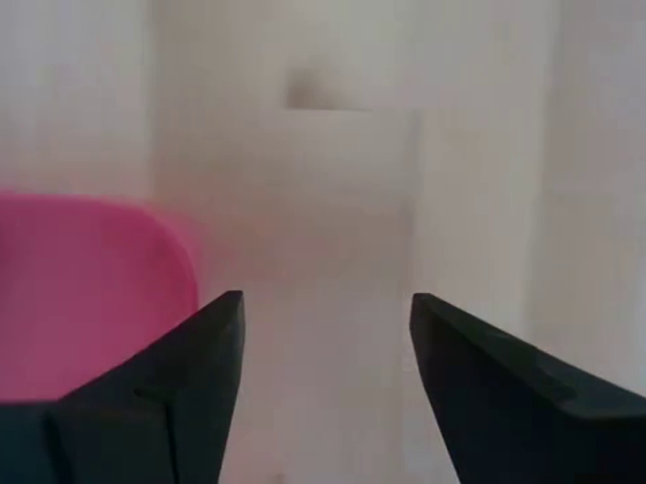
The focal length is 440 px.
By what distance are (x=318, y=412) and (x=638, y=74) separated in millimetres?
170

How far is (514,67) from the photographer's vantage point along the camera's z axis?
0.16 m

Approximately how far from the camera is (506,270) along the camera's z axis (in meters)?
0.17

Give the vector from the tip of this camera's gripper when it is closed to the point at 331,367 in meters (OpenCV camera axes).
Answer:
(0.000, 0.029, 0.057)

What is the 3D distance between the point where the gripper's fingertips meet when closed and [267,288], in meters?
0.05

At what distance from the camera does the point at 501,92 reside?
158 mm

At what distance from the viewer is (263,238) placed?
0.508ft

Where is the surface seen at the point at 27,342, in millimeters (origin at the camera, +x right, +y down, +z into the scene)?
(-103, 35, 144)

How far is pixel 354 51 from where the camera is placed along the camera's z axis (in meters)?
0.15

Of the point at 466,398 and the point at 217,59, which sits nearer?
the point at 466,398

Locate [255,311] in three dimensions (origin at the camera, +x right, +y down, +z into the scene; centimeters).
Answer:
(-2.5, 2.5, 15.9)

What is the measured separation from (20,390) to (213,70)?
130mm

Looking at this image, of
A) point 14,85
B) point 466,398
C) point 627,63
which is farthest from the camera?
point 627,63

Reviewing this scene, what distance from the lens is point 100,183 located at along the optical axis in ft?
0.47

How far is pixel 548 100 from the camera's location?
16.0cm

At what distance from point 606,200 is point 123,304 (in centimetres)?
18.1

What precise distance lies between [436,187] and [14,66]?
0.486 feet

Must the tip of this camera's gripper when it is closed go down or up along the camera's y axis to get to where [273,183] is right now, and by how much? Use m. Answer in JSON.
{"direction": "up", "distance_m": 0.039}

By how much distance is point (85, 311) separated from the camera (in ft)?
0.48

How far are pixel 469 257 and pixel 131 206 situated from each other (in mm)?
123

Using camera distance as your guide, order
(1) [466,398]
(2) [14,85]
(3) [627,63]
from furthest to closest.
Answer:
1. (3) [627,63]
2. (2) [14,85]
3. (1) [466,398]

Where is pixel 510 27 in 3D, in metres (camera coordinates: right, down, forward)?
(0.064, -0.074, 0.155)

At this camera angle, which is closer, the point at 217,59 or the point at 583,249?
the point at 217,59

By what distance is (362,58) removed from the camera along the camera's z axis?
0.490ft

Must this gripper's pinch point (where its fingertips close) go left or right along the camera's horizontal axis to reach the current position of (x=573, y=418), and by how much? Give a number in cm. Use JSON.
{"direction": "right", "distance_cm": 2.8}

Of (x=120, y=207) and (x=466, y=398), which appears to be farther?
(x=120, y=207)

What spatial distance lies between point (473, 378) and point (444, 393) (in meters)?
0.01
